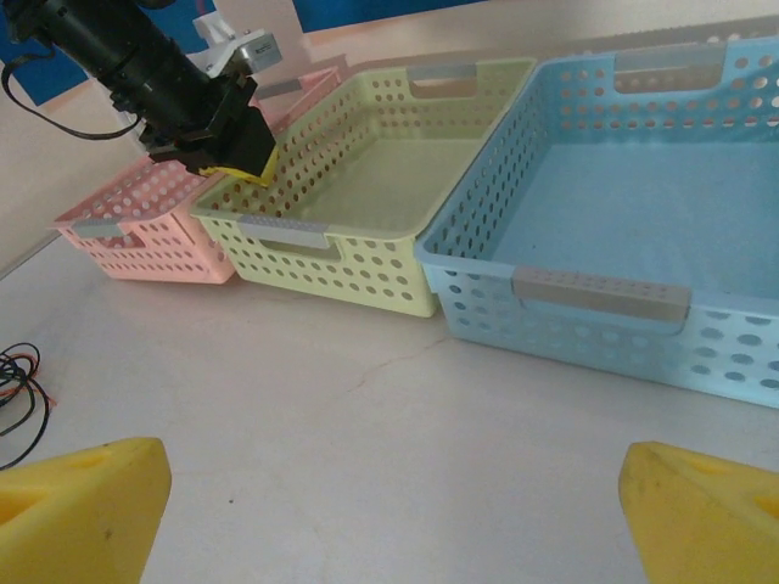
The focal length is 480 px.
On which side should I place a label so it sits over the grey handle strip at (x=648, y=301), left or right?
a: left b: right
b

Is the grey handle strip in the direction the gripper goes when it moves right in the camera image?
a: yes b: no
a

